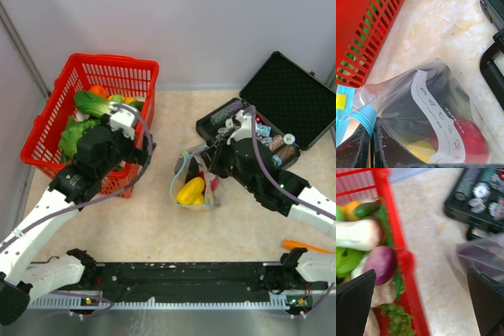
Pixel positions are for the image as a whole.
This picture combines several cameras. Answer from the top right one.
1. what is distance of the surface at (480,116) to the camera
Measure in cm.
36.9 cm.
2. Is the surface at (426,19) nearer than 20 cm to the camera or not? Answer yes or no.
No.
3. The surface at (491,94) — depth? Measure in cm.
37.6 cm.
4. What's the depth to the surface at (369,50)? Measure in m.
0.436 m.
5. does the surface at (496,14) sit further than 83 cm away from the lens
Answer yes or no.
No.
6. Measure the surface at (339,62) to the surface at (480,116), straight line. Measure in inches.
10.2 in.
